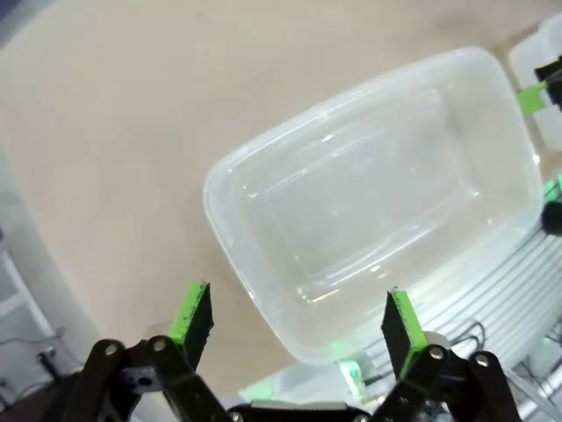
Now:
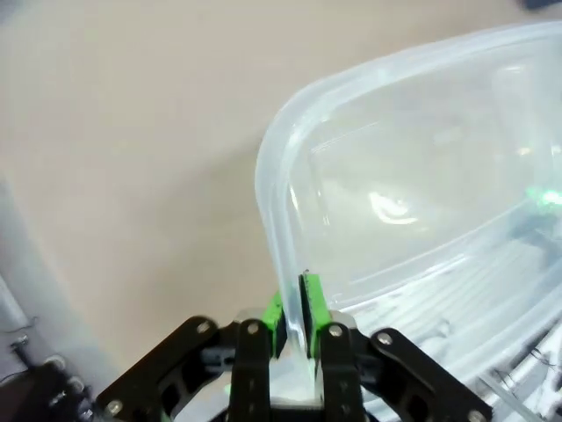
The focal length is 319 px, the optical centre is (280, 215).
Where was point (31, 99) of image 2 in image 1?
[47, 107]
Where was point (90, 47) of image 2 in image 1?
[101, 56]
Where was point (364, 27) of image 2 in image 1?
[366, 19]
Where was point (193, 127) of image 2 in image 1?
[200, 125]
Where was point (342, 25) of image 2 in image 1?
[343, 18]
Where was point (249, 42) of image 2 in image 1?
[252, 41]
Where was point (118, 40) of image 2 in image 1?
[126, 47]
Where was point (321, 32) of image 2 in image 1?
[322, 26]
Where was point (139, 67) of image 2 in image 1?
[147, 71]
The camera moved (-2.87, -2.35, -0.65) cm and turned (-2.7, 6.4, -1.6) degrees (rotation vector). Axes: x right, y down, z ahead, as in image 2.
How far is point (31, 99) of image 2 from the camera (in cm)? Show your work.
Match in image 1: (47, 107)
Lens distortion: too large to triangulate
Depth ≈ 28.5 cm
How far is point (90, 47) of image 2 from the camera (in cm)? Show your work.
Match in image 1: (101, 56)
Lens distortion: too large to triangulate
Depth ≈ 29.0 cm
